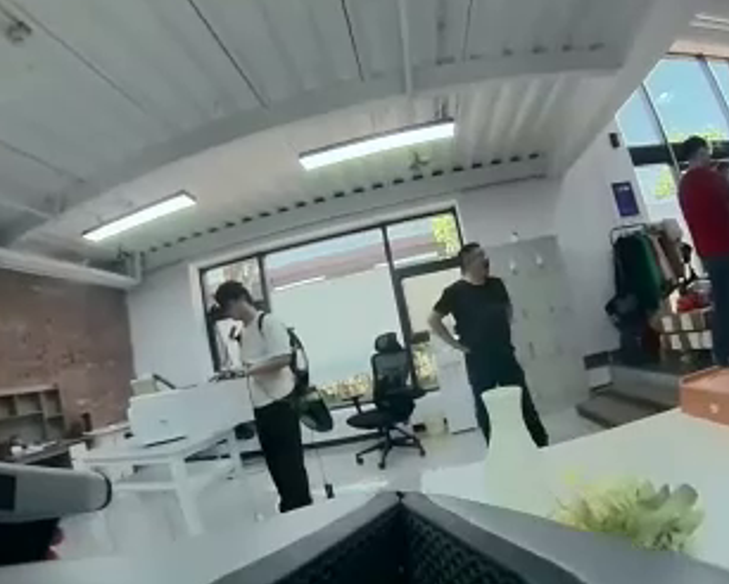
How distant is the flowers at (639, 511) from point (559, 447) in meters? Answer in a sentence. My estimate is 0.44 m.
In terms of distance to the camera, which is greater: the flowers at (639, 511) or point (390, 34)? Answer in a sentence. The farther one is point (390, 34).
Let me know the depth of point (336, 267). In meters, please. Answer in a sentence. I'd say 4.46 m.
Estimate the distance between the camera and point (559, 447). In meters, please. Answer in a sentence. It's roughly 0.66 m from the lens.
